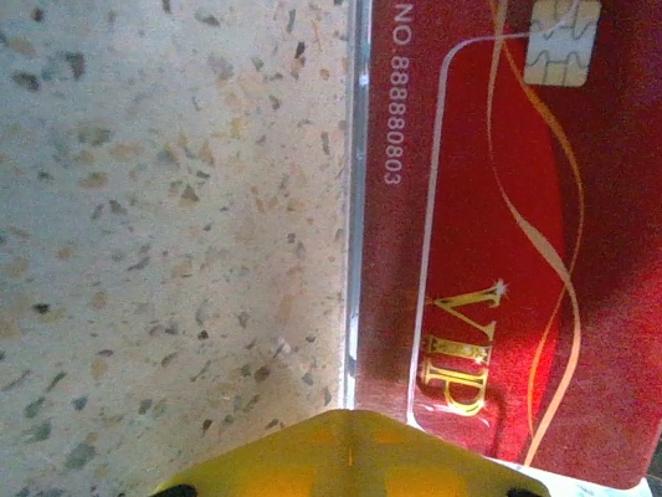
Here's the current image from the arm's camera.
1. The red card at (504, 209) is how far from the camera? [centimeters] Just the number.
7.8
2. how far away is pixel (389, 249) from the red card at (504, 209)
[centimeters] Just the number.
2.1
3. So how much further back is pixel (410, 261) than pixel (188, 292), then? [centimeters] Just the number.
2.1
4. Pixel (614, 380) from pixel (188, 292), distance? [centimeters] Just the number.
7.3
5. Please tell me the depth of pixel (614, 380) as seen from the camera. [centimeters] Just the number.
8.2
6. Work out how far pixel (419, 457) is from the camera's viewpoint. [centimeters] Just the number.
7.0
